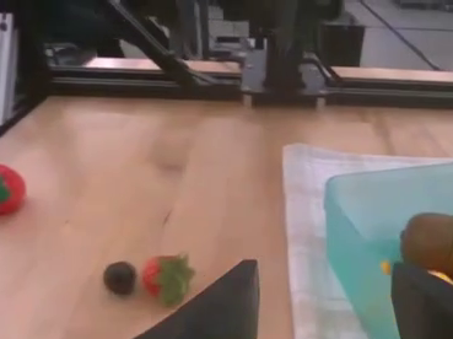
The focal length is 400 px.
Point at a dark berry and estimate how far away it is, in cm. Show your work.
Pixel: (119, 279)
Endpoints: (120, 262), (120, 296)
Span in pixels = 296 − 262 = 34 px
Actual span ≈ 2.5 cm
Distance = focal length × actual span ÷ span in pixels = 400 × 2.5 ÷ 34 = 29.4 cm
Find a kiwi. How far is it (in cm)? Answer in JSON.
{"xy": [445, 243], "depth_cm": 28.5}
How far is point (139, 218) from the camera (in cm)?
36.4
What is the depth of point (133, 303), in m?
0.285
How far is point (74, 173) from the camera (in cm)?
41.6
